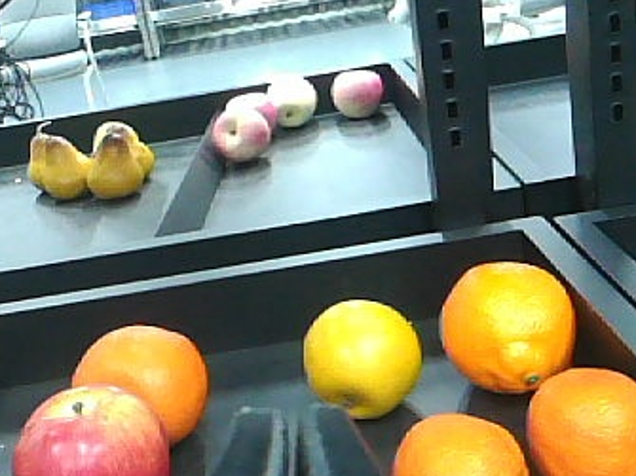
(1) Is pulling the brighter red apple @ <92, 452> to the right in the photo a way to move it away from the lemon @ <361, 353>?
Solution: no
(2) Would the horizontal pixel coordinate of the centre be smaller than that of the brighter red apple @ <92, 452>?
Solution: no
